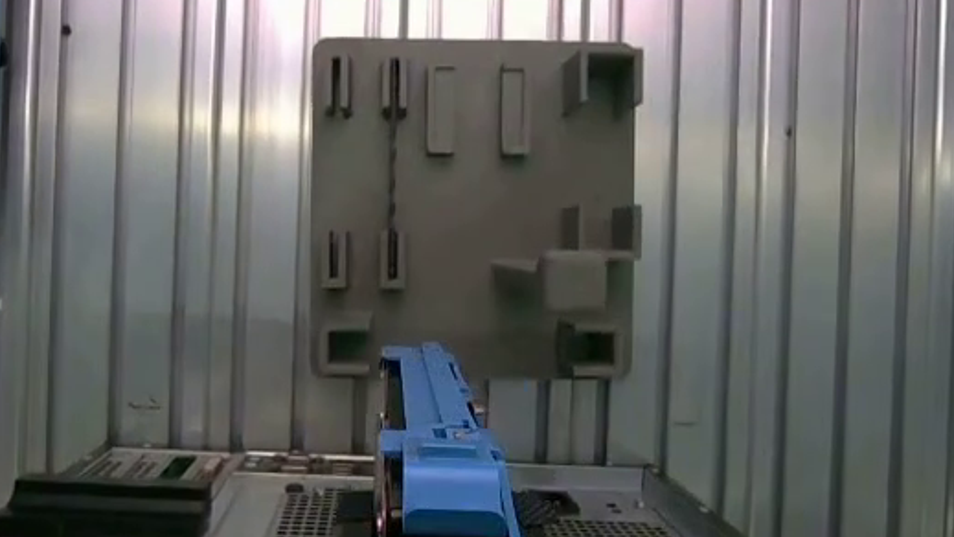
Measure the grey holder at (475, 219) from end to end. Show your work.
Actual size ≈ 21.6 cm
Opposite edges: (476, 41), (476, 377)
Apparent size = 377 − 41 = 336 px
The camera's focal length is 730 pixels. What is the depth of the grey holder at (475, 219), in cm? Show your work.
Depth = focal length × actual size / apparent size = 730 × 21.6 / 336 = 46.9 cm
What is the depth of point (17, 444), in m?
0.473
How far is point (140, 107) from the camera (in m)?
0.474
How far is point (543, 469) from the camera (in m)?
0.467
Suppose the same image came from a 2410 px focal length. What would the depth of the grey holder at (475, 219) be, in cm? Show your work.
Depth = focal length × actual size / apparent size = 2410 × 21.6 / 336 = 154.9 cm
